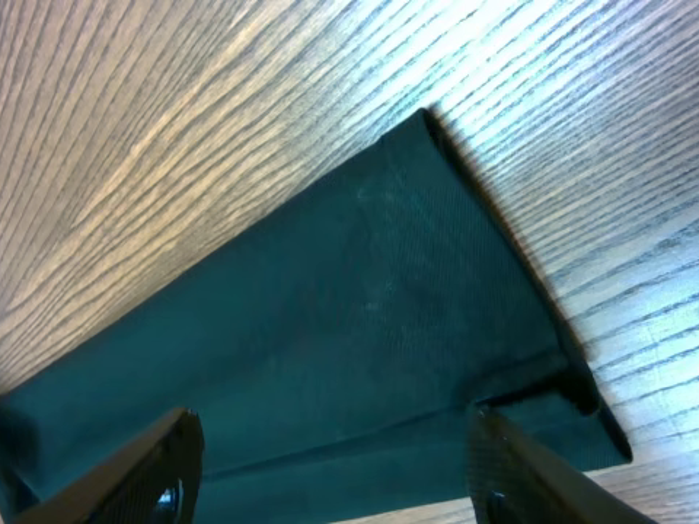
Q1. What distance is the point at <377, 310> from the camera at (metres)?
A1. Approximately 0.217 meters

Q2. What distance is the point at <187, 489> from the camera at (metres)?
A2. Approximately 0.088 meters

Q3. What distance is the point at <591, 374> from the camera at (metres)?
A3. Approximately 0.195 meters

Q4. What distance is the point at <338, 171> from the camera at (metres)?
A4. Approximately 0.200 meters

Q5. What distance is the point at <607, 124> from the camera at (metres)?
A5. Approximately 0.165 meters

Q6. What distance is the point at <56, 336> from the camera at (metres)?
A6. Approximately 0.357 meters

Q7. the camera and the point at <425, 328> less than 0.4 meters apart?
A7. Yes

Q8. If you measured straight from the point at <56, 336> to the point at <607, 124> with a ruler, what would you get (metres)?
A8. Approximately 0.386 meters

